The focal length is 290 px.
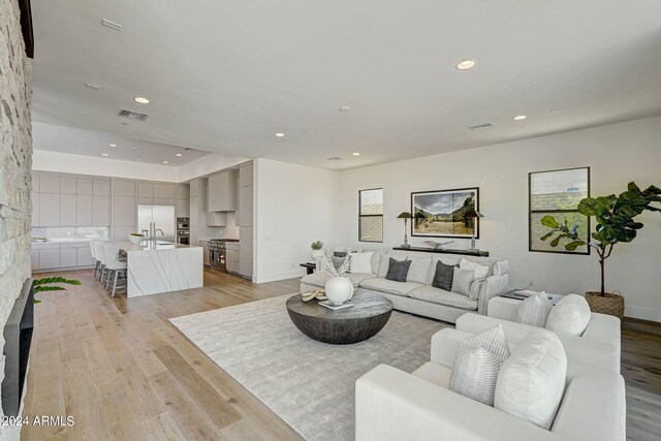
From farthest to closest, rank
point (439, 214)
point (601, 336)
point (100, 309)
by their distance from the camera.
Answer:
point (439, 214) > point (100, 309) > point (601, 336)

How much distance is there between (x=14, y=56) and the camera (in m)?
1.38

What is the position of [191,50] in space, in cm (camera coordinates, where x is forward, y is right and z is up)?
(258, -122, 149)

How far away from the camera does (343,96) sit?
355 cm

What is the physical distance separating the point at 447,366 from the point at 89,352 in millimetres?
3684

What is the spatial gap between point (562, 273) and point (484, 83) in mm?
3750

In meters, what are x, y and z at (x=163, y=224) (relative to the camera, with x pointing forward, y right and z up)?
(9.73, -5.50, -0.14)

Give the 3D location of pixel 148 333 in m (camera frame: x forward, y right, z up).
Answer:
(3.80, -2.35, -1.45)

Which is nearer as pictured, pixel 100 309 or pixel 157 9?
pixel 157 9

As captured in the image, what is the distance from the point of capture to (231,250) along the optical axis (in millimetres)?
8031

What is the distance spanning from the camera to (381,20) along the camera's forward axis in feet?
7.27

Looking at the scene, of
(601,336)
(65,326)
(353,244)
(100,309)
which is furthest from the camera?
(353,244)

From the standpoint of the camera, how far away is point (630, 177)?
443 cm

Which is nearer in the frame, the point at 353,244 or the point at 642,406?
the point at 642,406

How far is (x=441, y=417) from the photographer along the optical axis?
120 centimetres

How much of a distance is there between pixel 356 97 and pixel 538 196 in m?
3.94

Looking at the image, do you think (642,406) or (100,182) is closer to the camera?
(642,406)

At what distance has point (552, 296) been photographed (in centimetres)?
359

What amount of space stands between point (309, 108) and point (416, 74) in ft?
4.84

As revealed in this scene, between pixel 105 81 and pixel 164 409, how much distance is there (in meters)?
3.27

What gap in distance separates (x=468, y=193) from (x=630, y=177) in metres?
2.35

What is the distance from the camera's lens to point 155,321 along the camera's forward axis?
4230 mm

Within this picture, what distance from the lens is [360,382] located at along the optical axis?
4.83ft
